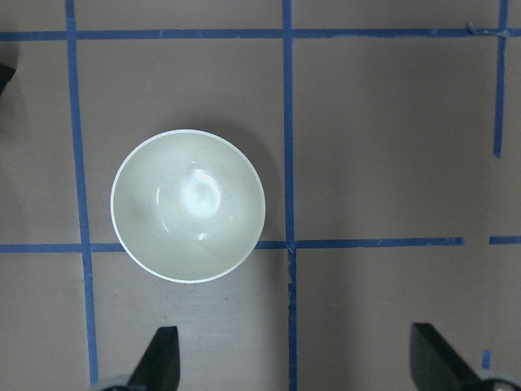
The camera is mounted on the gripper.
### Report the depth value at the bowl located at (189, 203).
Roughly 17.3in.

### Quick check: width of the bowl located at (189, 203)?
Roughly 6.0in.

